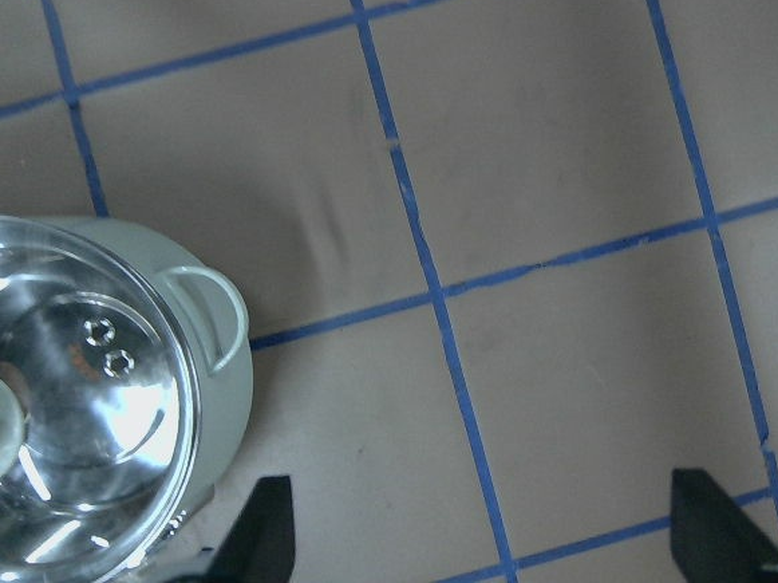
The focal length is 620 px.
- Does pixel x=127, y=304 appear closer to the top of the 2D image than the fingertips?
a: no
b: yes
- b
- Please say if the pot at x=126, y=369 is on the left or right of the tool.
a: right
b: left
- b
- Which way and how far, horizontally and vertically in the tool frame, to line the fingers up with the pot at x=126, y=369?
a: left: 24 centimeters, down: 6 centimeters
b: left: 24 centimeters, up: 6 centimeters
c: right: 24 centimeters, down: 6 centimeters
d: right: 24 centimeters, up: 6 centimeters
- a
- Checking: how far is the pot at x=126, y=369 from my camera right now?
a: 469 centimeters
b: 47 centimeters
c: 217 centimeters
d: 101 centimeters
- b
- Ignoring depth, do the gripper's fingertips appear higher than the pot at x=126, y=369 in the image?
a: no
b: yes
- a
